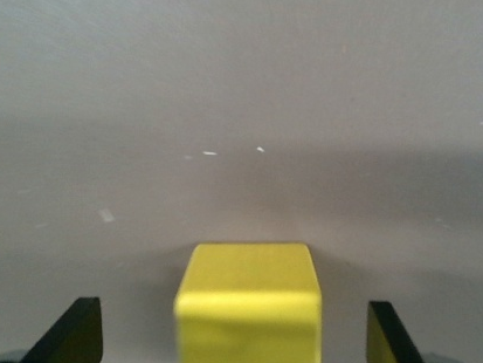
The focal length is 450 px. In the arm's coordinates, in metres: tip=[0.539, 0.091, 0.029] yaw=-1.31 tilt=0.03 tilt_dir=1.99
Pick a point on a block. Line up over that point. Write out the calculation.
Block: pixel (248, 333)
Where the gripper would land: (238, 311)
Gap right in the picture: about 0.005 m
Gap up in the picture: about 0.004 m
Picture right, in the arm's axes = (cos(yaw), sin(yaw)) = (cos(-1.31), sin(-1.31)) = (0.258, -0.966)
Picture up, in the arm's axes = (-sin(yaw), cos(yaw)) = (0.966, 0.258)
Move = gap right * picture right + gap up * picture up = 0.005 * (0.258, -0.966) + 0.004 * (0.966, 0.258) = (0.005, -0.004) m
Goal = tip + move = (0.539, 0.091) + (0.005, -0.004) = (0.544, 0.087) m
Length of the move = sqrt(0.005^2 + (-0.004)^2) = 0.006 m
Lined up before the move (within 0.02 m)? 0.006 < 0.02, so yes
